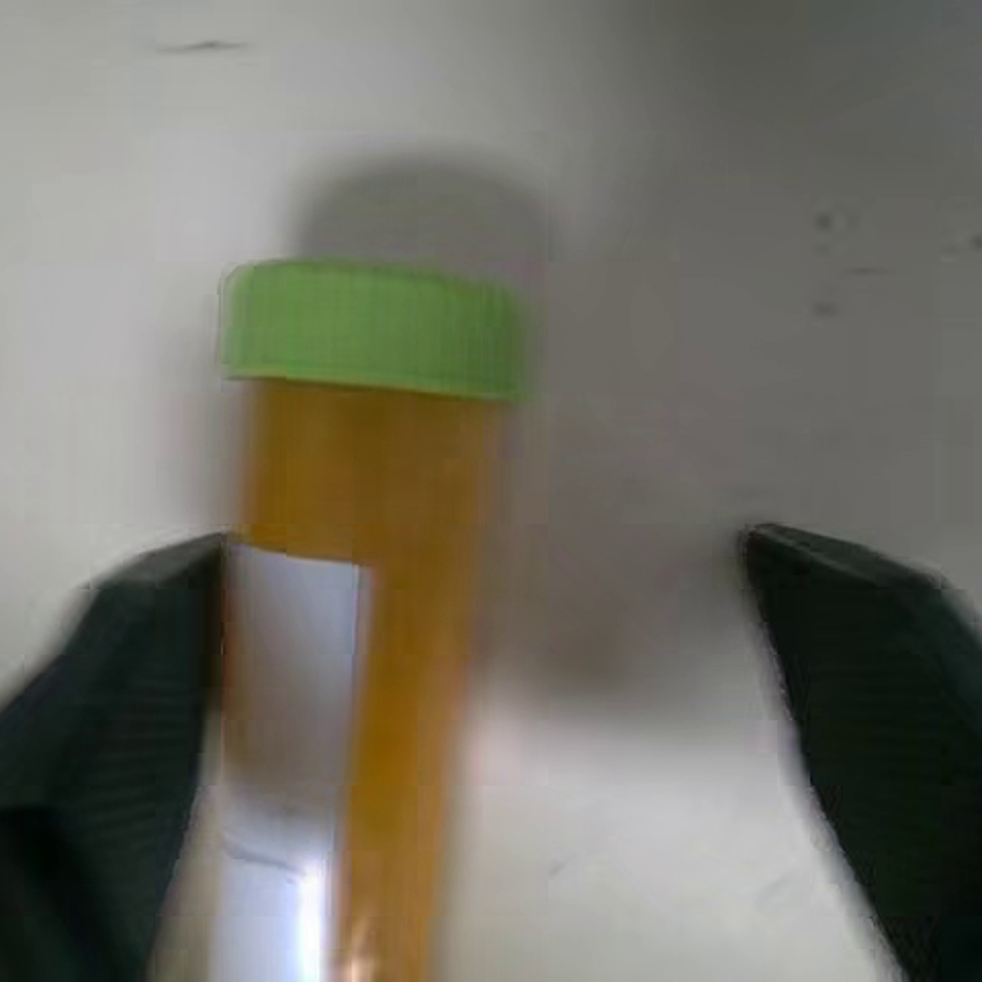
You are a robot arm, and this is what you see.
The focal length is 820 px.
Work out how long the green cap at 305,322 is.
approx. 3.2 centimetres
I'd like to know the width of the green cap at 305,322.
approx. 1.2 centimetres
